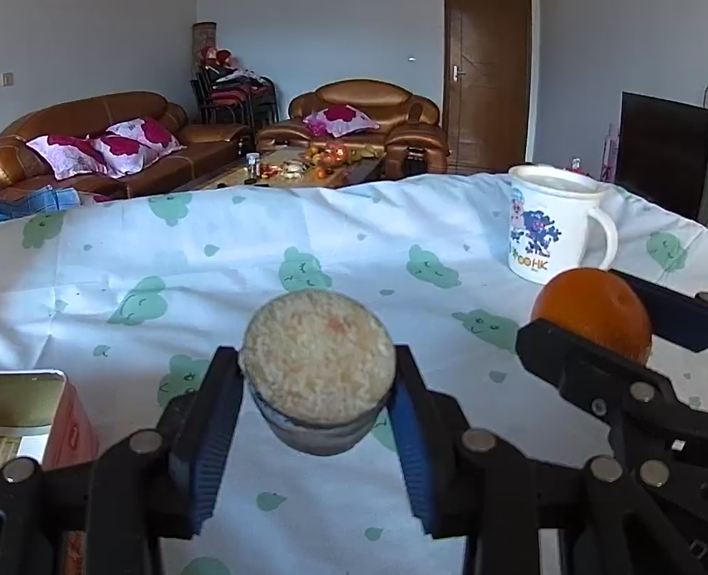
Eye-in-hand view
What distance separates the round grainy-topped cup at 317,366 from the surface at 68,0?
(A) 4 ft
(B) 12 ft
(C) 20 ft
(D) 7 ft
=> (B) 12 ft
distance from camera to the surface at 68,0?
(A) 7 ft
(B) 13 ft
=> (A) 7 ft
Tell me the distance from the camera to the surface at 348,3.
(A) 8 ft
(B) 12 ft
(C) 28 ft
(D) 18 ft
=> (B) 12 ft
